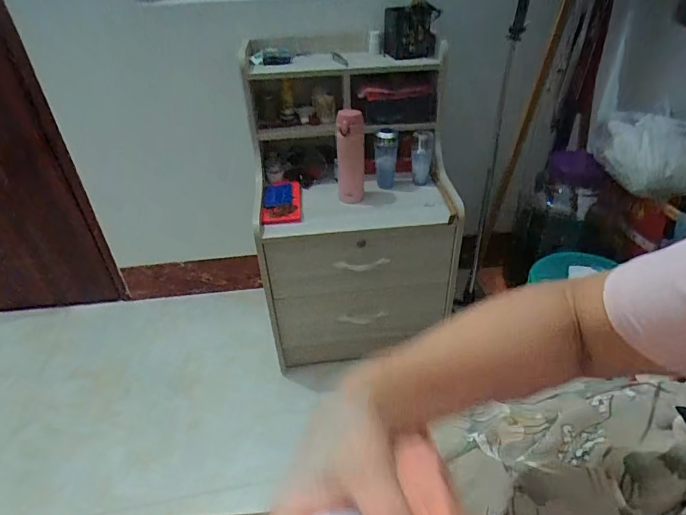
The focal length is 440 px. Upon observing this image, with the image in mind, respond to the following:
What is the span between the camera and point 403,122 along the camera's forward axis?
48.68 inches

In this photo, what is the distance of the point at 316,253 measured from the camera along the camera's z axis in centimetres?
107.2

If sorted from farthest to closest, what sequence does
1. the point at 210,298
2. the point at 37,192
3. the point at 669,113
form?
the point at 210,298
the point at 37,192
the point at 669,113

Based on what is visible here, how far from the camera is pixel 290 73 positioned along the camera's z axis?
1.064 m

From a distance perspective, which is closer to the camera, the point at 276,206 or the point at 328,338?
the point at 276,206

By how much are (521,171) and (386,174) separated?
0.483 m

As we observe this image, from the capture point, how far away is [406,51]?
1086 mm

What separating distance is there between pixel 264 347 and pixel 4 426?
750mm

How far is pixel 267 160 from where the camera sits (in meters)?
1.214

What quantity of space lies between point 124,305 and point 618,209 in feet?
5.261

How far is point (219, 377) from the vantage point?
130.3 centimetres

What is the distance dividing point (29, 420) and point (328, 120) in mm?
1176

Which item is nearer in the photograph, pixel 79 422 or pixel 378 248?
pixel 378 248

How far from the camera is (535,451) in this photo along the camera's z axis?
1.546ft

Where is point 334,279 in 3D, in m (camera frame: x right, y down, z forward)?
(-0.022, 0.057, 1.139)

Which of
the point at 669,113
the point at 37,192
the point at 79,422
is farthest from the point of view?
the point at 37,192

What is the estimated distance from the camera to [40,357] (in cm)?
141.9

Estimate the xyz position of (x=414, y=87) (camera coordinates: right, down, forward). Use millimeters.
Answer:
(183, -433, 1128)

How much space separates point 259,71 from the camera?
3.479 ft

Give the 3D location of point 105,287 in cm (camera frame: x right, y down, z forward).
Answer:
(-86.1, 10.9, 162.0)

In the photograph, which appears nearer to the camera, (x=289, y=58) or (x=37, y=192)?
(x=289, y=58)

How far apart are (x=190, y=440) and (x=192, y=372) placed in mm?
197

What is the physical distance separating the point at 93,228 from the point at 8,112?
40.6 centimetres
